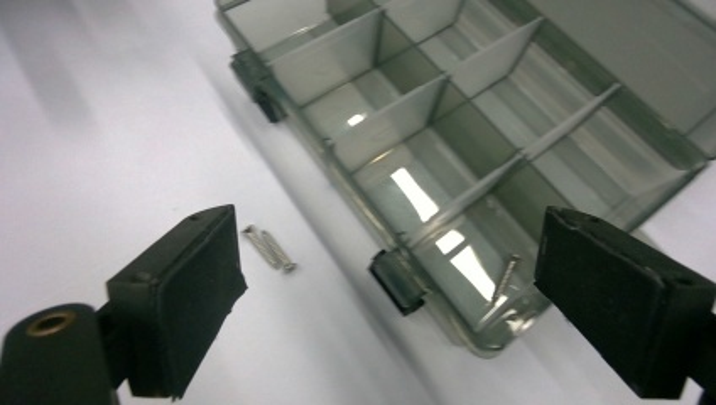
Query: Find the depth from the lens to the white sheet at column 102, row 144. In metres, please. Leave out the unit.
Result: 0.191
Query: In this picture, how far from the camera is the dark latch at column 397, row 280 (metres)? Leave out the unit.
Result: 0.141
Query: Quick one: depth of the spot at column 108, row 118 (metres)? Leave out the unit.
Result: 0.197
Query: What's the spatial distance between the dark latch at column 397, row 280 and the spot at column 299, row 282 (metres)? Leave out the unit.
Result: 0.052
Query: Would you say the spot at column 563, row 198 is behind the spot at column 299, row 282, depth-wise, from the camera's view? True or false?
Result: False
